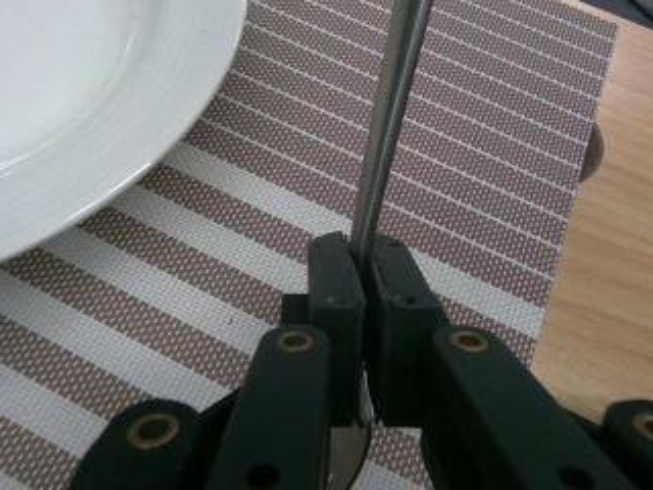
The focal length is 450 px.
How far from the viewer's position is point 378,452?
13.0 cm

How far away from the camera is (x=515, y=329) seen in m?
0.150

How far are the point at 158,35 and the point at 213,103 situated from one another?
0.103 ft

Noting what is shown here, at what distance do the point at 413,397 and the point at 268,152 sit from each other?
0.110 metres

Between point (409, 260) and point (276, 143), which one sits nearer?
point (409, 260)

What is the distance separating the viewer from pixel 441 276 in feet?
0.503

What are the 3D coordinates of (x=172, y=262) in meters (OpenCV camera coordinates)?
(-0.050, 0.006, 0.144)

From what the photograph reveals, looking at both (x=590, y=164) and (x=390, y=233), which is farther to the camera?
(x=590, y=164)

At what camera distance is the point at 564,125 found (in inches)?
7.26

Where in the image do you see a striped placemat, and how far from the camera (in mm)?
(476, 172), 171 mm

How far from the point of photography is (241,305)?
0.464ft

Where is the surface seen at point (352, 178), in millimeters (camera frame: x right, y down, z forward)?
(9, -24, 163)

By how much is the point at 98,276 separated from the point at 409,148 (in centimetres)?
11.9

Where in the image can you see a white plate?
(7, 123)

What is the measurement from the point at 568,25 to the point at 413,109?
94 mm

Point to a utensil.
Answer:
(390, 113)

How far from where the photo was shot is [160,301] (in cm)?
13.9

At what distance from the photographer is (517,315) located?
0.497 ft

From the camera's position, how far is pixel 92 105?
14.7 cm

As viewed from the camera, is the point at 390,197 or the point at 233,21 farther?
the point at 390,197
